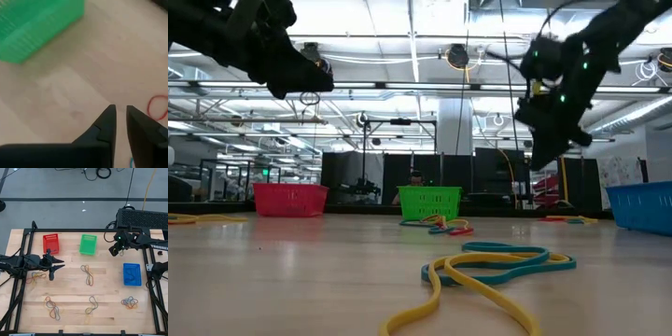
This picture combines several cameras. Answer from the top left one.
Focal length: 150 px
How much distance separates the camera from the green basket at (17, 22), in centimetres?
around 24.5 centimetres
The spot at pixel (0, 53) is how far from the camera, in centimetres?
around 18.3 centimetres
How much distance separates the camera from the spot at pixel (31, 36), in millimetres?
around 194 millimetres
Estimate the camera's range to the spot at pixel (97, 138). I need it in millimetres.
around 61 millimetres
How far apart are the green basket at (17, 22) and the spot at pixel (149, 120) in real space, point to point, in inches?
around 9.5 inches
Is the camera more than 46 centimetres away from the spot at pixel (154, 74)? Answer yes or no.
no
